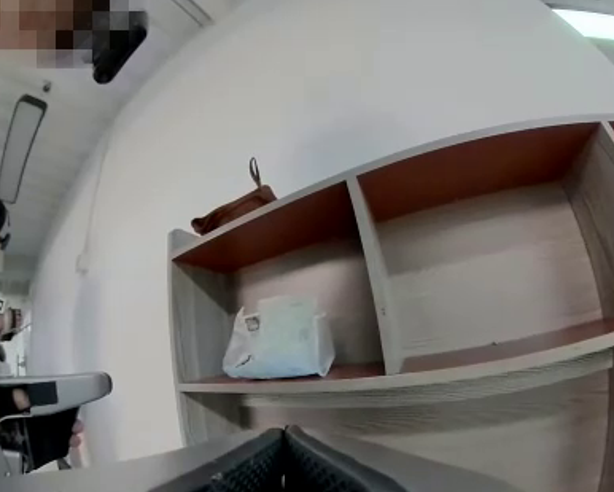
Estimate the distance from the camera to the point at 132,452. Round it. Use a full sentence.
From the lens, the point at 132,452 is about 47 cm away.
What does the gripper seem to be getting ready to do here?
Possibly reaching toward the shelves
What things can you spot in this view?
Shelf unit, brown pouch, pale plastic-wrapped pack, wall, ceiling lights, gripper jaws, part of a person's hand
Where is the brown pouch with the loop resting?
On top of the shelf unit
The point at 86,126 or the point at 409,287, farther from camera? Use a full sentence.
Of the point at 86,126 and the point at 409,287, the one sitting further away is the point at 86,126.
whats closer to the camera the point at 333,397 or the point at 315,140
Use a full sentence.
In the comparison between the point at 333,397 and the point at 315,140, the closer to the camera is the point at 333,397.
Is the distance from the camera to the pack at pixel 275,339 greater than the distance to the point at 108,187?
no
